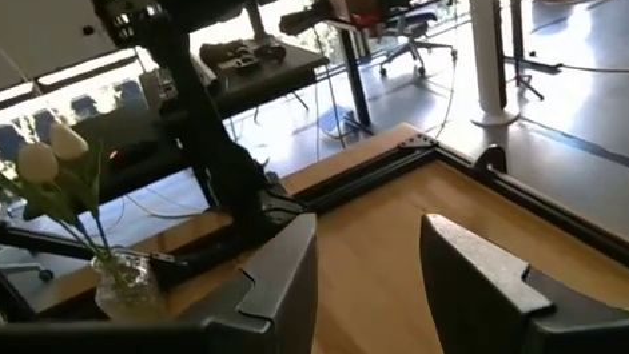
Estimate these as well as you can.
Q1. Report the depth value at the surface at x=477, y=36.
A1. Somewhere near 2410mm.

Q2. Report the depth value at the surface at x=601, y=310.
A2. Somewhere near 61mm.

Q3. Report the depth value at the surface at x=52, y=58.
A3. Somewhere near 2742mm.

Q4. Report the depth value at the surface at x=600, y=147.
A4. Somewhere near 2098mm.

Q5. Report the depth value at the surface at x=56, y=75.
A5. Somewhere near 2826mm.

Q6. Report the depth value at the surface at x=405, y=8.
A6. Somewhere near 2346mm.

